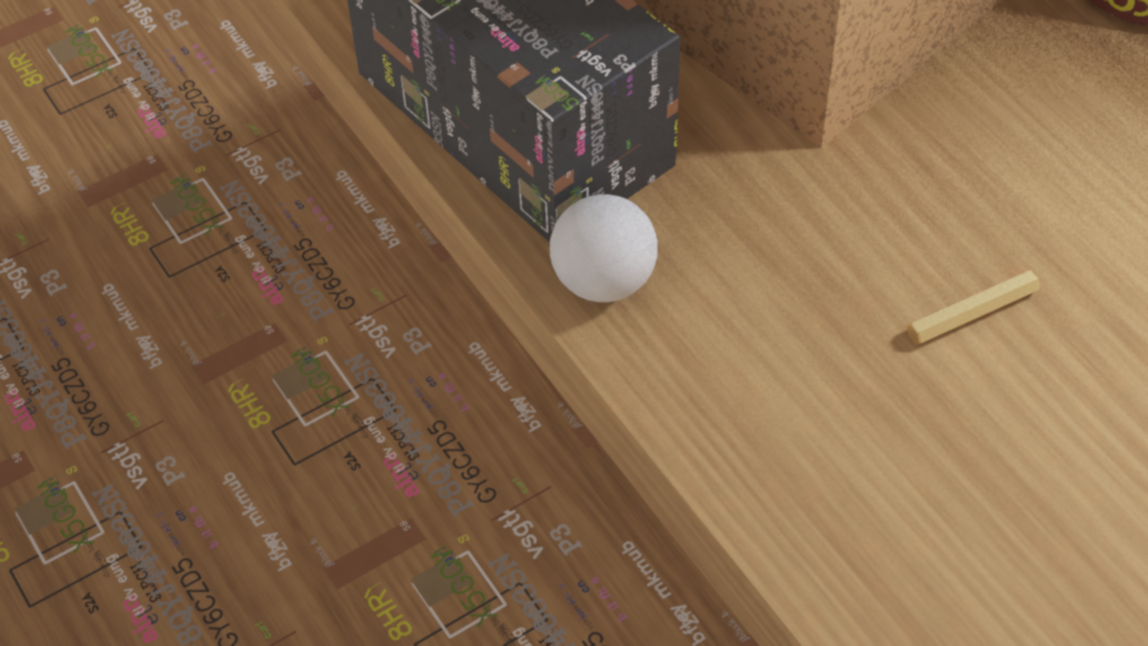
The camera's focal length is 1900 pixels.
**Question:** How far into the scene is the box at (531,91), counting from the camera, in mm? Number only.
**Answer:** 677

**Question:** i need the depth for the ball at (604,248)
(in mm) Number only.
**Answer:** 683

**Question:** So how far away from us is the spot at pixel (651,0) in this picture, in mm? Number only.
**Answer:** 782

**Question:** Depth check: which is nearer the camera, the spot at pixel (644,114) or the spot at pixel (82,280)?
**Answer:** spot at pixel (644,114)

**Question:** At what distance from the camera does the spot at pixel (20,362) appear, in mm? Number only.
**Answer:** 1645

